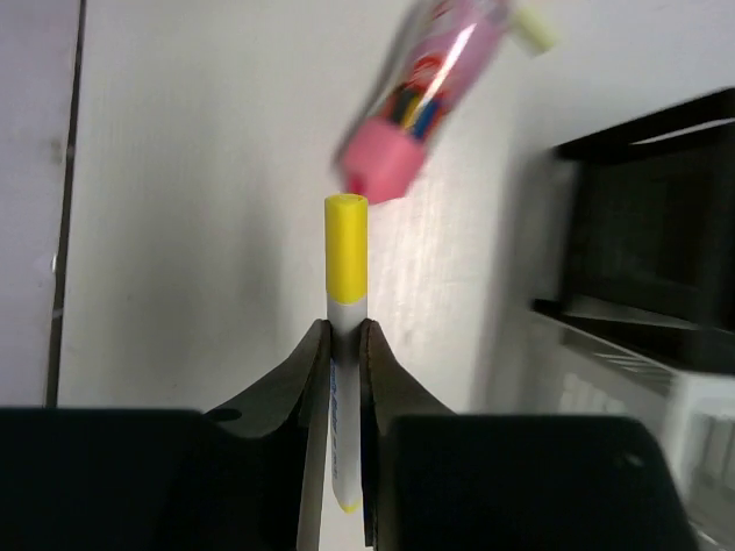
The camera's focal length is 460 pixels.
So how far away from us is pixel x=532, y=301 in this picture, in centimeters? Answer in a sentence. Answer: The distance from the camera to pixel x=532, y=301 is 29.9cm.
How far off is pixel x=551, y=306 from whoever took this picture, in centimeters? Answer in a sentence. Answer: The camera is separated from pixel x=551, y=306 by 28.9cm.
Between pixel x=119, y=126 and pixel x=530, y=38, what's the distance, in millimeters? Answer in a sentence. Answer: In the real scene, pixel x=119, y=126 and pixel x=530, y=38 are separated by 251mm, point to point.
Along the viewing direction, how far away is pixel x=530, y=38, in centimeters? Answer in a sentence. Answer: Seen from the camera, pixel x=530, y=38 lies at a depth of 28.1cm.
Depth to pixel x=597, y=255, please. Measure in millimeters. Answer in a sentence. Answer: Pixel x=597, y=255 has a depth from the camera of 259mm.
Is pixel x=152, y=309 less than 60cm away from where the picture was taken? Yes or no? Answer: Yes.
